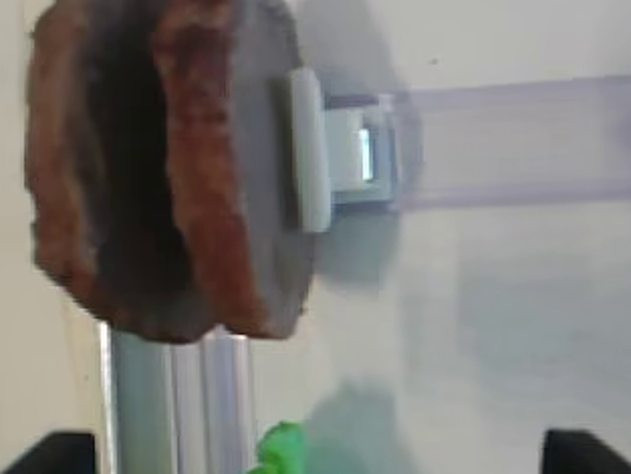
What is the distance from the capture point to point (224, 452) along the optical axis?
0.29m

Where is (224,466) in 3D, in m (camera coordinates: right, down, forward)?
(-0.027, 0.069, 0.291)

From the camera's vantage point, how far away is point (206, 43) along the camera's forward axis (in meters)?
0.19

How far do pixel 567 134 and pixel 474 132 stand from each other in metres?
0.03

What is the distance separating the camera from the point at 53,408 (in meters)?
0.30

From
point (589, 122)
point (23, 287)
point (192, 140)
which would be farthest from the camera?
point (23, 287)

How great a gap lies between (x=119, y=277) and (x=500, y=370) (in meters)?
0.12

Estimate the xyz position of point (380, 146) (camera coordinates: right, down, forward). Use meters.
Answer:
(0.018, -0.025, 0.269)

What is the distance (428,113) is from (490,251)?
4.2 cm

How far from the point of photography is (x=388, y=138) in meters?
0.28

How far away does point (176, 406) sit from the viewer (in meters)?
0.29

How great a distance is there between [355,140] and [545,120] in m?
0.06

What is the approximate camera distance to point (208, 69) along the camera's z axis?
0.625 feet

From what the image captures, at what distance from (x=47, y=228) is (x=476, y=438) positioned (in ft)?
0.46

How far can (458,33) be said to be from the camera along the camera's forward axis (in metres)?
0.28

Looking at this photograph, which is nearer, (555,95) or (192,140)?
(192,140)

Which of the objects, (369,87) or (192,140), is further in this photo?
(369,87)

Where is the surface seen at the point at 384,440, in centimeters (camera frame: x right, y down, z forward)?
(2.0, 5.9, 28.3)

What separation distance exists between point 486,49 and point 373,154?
0.04 meters

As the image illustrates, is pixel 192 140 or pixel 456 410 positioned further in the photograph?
pixel 456 410

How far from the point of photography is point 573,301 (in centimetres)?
27.2

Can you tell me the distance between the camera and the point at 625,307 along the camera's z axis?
0.27 m

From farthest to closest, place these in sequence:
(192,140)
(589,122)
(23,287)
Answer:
(23,287), (589,122), (192,140)
